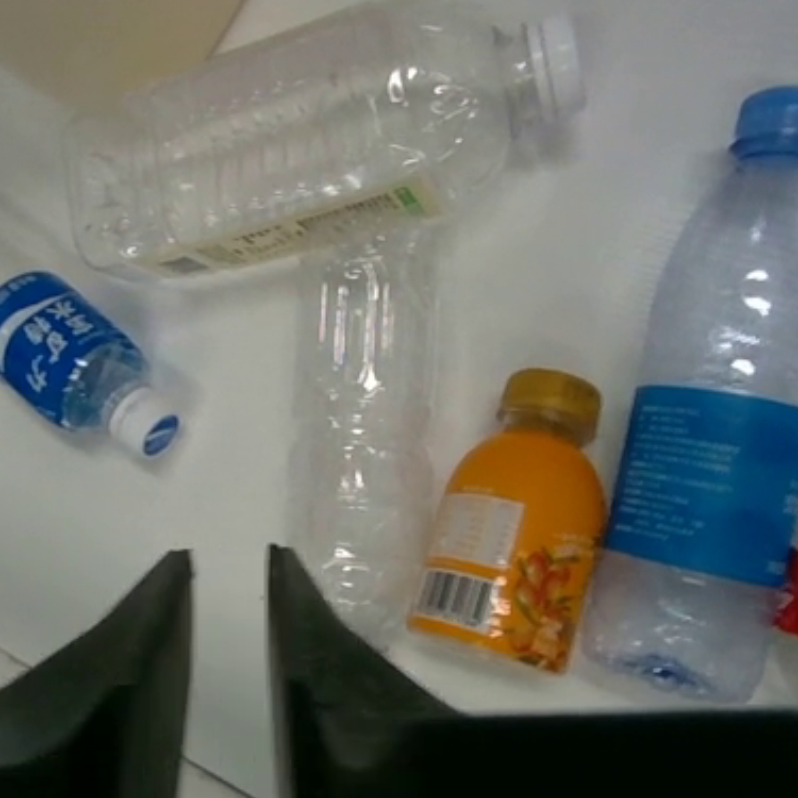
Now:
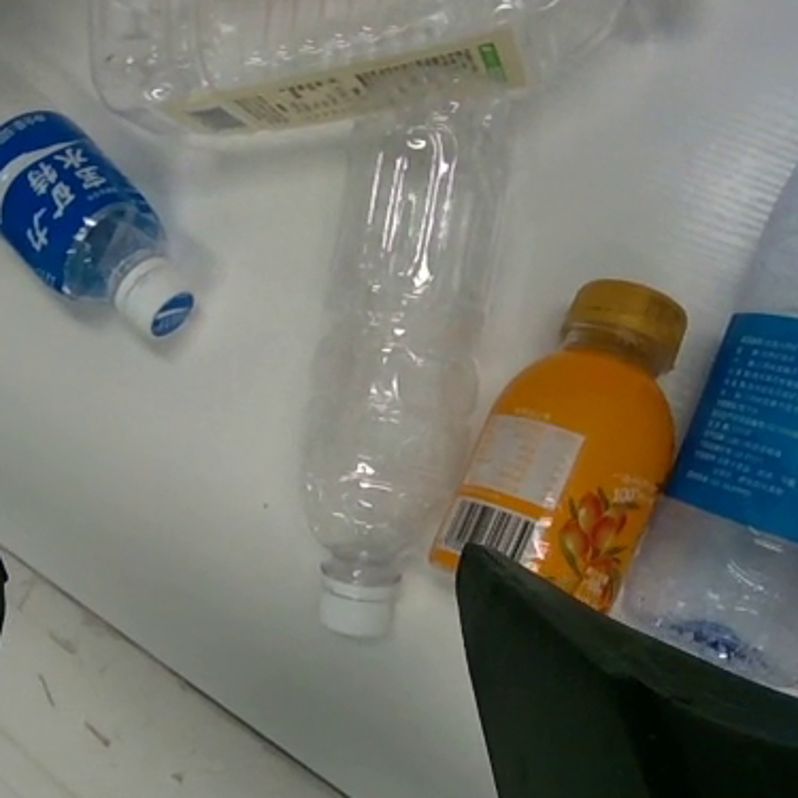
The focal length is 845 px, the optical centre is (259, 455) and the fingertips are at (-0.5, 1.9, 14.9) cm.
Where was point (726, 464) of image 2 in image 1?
[645, 515]
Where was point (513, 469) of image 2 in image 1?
[468, 538]
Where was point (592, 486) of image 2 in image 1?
[536, 546]
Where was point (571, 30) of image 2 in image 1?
[470, 169]
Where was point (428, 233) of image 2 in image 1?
[372, 346]
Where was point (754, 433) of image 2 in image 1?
[663, 485]
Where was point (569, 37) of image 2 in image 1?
[469, 174]
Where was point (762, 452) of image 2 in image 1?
[672, 501]
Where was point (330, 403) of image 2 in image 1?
[307, 499]
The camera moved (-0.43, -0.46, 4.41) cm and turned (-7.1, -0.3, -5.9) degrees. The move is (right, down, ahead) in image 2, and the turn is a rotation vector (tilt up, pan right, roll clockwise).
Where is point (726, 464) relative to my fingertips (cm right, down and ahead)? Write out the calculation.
Match in image 1: (645, 515)
Lens distortion: small
With the camera's turn undone = (645, 515) rotated by (7.1, 0.3, 5.9) degrees = (646, 450)
Parallax in x = 646 - 726 = -80 px
Pixels from centre = 646 - 259 = 387 px
Depth = (focal length * move right - pixels from centre * move ahead) / parallax = (845 * (-0.43) - 387 * 4.41) / (-80) = (-363.35 - 1706.67) / (-80) = -2070.02 / (-80) = 25.9 cm
Right of the camera ≈ 14.5 cm
Down from the camera ≈ 0.3 cm
Offset = (right, down, depth) - fingertips = (14.5, 0.3, 25.9) - (-0.5, 1.9, 14.9) = (15.0, -1.6, 11.0) cm
Between the fingers? no
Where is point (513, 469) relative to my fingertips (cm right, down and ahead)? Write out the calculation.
Match in image 1: (468, 538)
Lens distortion: small
With the camera's turn undone = (468, 538) rotated by (7.1, 0.3, 5.9) degrees = (467, 454)
Parallax in x = 467 - 513 = -46 px
Pixels from centre = 467 - 259 = 208 px
Depth = (focal length * move right - pixels from centre * move ahead) / parallax = (845 * (-0.43) - 208 * 4.41) / (-46) = (-363.35 - 917.28) / (-46) = -1280.63 / (-46) = 27.8 cm
Right of the camera = (x - centre x) * depth / focal length = (513 - 259) * 27.8 / 845 = 8.4 cm
Down from the camera = (y - centre y) * depth / focal length = (469 - 455) * 27.8 / 845 = 0.5 cm
Offset = (right, down, depth) - fingertips = (8.4, 0.5, 27.8) - (-0.5, 1.9, 14.9) = (8.9, -1.4, 12.9) cm
Between the fingers? no
